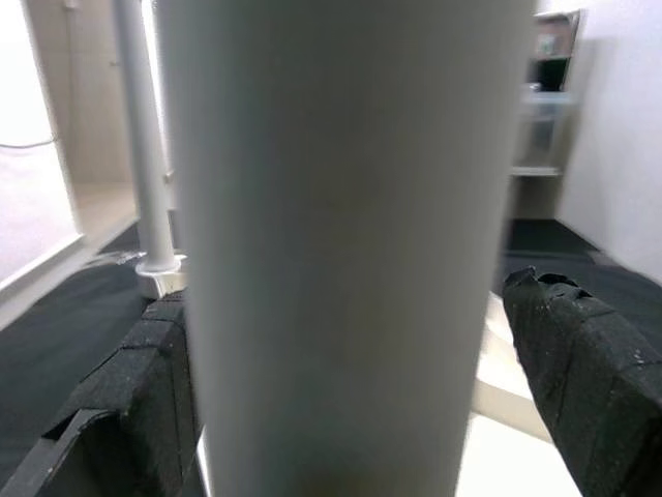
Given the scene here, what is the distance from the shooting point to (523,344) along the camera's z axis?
9.3 centimetres

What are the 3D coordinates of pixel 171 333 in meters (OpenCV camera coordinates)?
(-0.028, 0.016, 0.075)

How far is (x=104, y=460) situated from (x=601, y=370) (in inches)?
3.01

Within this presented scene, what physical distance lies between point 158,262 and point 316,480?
20.28 inches

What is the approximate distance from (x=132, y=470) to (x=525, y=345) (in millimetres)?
79

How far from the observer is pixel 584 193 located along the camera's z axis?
81.6 cm

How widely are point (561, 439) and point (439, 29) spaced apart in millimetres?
75

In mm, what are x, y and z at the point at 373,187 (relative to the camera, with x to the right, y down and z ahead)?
(6, -7, 55)

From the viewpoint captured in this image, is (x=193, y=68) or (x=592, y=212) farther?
(x=592, y=212)

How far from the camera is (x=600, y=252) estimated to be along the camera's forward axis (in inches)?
30.50

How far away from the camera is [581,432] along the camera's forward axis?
2.86 inches

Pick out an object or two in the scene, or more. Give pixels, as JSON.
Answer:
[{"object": "leg", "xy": [331, 260]}]

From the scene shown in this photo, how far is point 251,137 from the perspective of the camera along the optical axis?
5.4 cm

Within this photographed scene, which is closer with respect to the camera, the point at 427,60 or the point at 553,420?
the point at 427,60

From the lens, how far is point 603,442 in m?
0.068

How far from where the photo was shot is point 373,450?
0.212 feet

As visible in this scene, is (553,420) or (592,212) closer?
(553,420)

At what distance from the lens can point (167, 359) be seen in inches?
2.79
